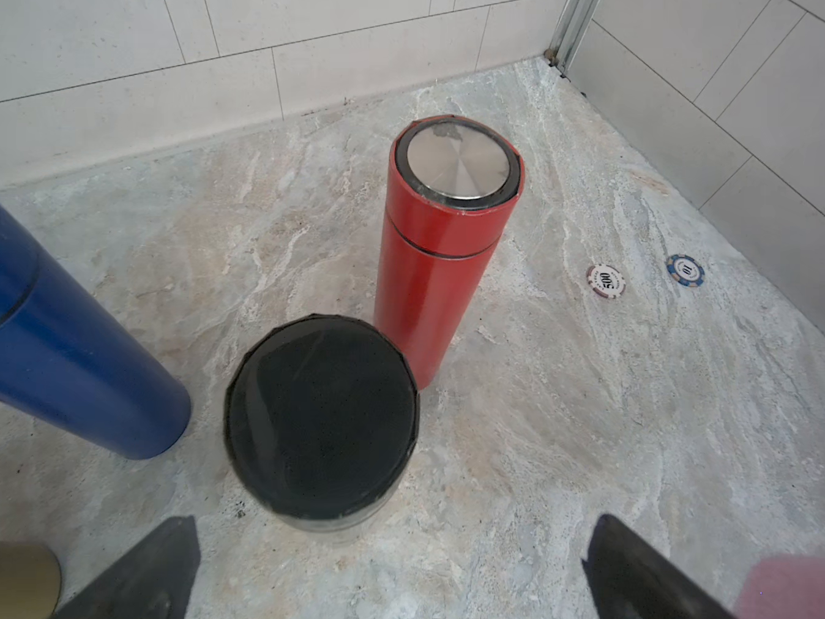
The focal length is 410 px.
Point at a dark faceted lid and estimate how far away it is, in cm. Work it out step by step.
Pixel: (320, 397)
Endpoints: (225, 413), (418, 421)
Size in pixels = √((418 - 225)² + (421 - 413)²) = 193 px
Actual size ≈ 6.0 cm
Distance from the camera = focal length × actual size / size in pixels = 410 × 6.0 / 193 = 12.7 cm
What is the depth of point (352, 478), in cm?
12.1
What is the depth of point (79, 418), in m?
0.23
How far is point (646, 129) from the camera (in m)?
0.58
